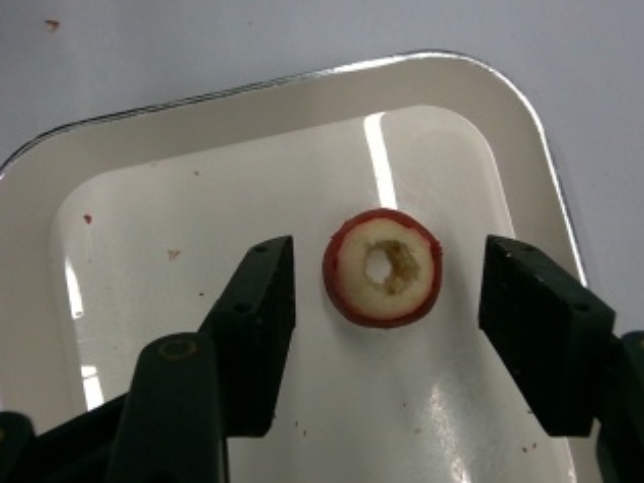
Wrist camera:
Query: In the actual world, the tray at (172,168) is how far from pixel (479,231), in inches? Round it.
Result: 4 in.
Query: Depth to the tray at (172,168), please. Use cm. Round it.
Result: 13 cm.
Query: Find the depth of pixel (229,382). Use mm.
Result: 69 mm.
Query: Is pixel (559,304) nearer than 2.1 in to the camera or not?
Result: Nope.
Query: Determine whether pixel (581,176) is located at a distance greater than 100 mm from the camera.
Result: Yep.
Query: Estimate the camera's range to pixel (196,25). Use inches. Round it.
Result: 6 in.
